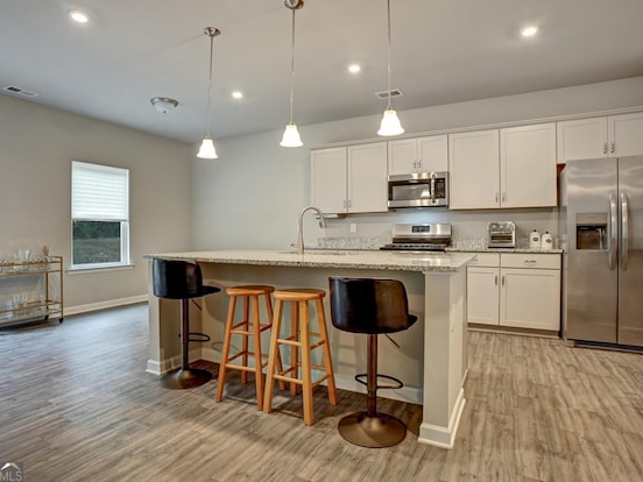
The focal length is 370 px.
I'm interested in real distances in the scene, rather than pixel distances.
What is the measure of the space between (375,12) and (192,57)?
1.75m

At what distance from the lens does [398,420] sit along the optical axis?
6.89 ft

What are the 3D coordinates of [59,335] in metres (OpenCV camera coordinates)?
(-2.79, 1.01, 4.00)

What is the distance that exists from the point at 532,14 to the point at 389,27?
106cm

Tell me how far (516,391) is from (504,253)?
1783mm

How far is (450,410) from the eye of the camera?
6.51 feet

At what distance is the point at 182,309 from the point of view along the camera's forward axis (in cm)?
276

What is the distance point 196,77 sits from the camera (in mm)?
3910

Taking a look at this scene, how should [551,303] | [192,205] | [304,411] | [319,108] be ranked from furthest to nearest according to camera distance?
[192,205] > [319,108] > [551,303] > [304,411]

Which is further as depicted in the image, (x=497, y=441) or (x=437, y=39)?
(x=437, y=39)

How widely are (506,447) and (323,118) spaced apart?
14.7ft

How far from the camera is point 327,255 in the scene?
8.88ft

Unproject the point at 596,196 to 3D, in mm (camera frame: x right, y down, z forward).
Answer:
(2556, -417, 3465)

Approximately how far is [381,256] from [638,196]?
8.41 ft

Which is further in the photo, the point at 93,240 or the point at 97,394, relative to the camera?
the point at 93,240

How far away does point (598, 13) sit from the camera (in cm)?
276

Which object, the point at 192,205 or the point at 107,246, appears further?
the point at 192,205

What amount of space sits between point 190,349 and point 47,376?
1.03 metres

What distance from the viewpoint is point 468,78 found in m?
3.92

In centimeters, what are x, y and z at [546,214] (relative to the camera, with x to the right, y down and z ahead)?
(255, -30, 423)

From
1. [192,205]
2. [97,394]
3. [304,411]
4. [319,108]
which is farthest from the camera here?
[192,205]

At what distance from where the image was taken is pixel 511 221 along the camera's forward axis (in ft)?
14.2

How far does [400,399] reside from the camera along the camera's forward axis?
2.43m
